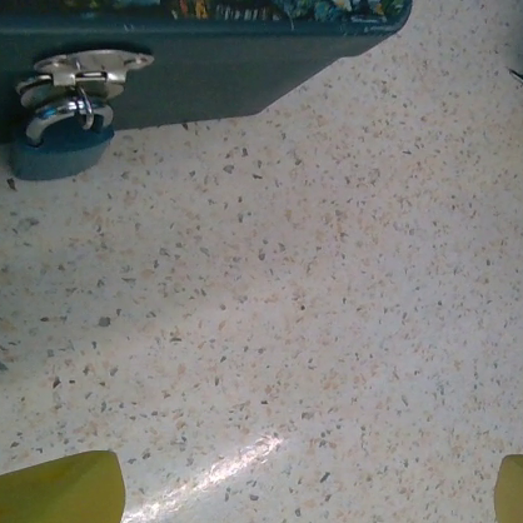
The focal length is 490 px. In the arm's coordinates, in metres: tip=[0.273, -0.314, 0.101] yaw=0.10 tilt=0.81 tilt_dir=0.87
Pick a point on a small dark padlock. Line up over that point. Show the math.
Small dark padlock: at (61, 132)
Spot straight below the gripper: (153, 412)
Error right in the picture ≈ -0.036 m
Error up in the picture ≈ 0.079 m
Picture right, in the arm's axes = (cos(yaw), sin(yaw)) = (cos(0.10), sin(0.10)) = (0.995, 0.100)
Picture up, in the arm's axes = (-sin(yaw), cos(yaw)) = (-0.100, 0.995)
Move = error right · picture right + error up · picture up = -0.036 · (0.995, 0.100) + 0.079 · (-0.100, 0.995) = (-0.044, 0.075) m
Target = tip + move = (0.273, -0.314) + (-0.044, 0.075) = (0.229, -0.239) m
Distance to move = √((-0.044)² + 0.075²) = 0.087 m
Lined up to begin with (within 0.02 m)? 0.087 ≥ 0.02, so no
